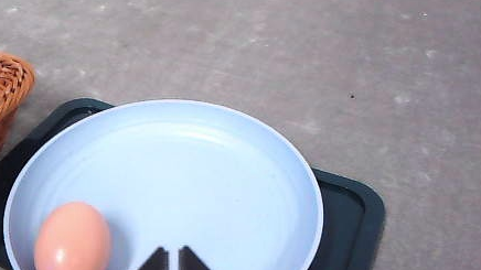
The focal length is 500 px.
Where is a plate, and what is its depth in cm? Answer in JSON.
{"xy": [180, 173], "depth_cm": 36.3}
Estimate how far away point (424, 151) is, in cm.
38.5
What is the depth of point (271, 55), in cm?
49.0
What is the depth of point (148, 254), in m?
0.314
